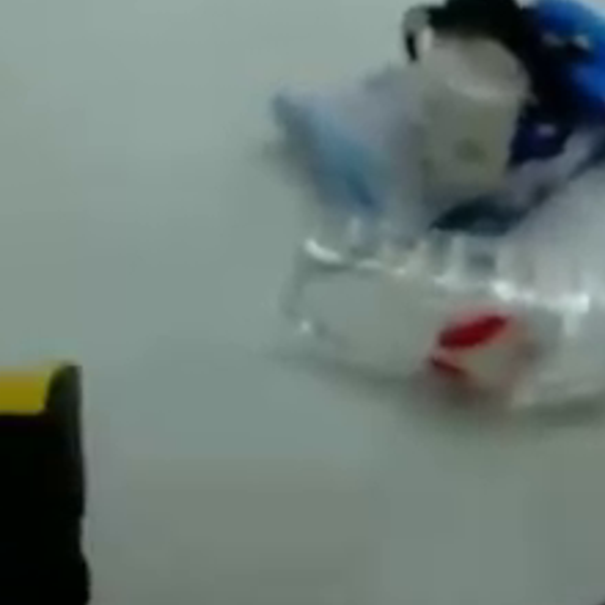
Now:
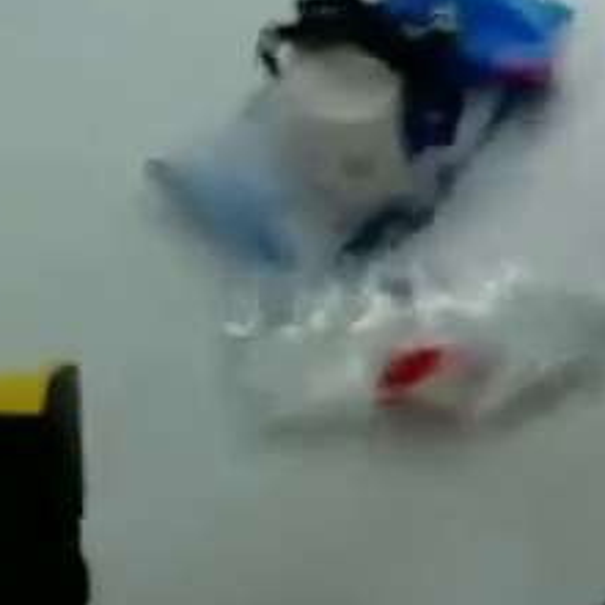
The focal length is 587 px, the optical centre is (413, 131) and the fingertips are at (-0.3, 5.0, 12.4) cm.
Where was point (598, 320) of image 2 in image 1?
out of view
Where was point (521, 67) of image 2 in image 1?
out of view
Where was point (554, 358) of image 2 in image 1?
[598, 378]
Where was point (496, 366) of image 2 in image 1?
[549, 356]
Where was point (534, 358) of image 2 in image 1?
[580, 373]
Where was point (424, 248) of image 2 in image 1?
[510, 239]
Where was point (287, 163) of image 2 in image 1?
[398, 142]
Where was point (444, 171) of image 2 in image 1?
[539, 188]
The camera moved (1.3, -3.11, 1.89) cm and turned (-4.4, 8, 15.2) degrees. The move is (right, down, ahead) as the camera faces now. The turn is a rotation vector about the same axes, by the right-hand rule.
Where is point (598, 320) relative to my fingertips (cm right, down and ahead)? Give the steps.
Same point in image 1: out of view, so can't triangulate
Depth ≈ 24.6 cm
Right of the camera ≈ 8.3 cm
Down from the camera ≈ 8.5 cm
Offset = (right, down, depth) - fingertips = (8.3, 8.5, 24.6) - (-0.3, 5.0, 12.4) = (8.6, 3.5, 12.2) cm
Between the fingers? no
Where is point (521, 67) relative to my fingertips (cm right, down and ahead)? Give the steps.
Same point in image 1: out of view, so can't triangulate
Depth ≈ 35.2 cm
Right of the camera = (x - centre x) * depth / focal length = (521 - 413) * 35.2 / 587 = 6.5 cm
Down from the camera = (y - centre y) * depth / focal length = (67 - 131) * 35.2 / 587 = -3.8 cm
Offset = (right, down, depth) - fingertips = (6.5, -3.8, 35.2) - (-0.3, 5.0, 12.4) = (6.8, -8.8, 22.8) cm
Between the fingers? no
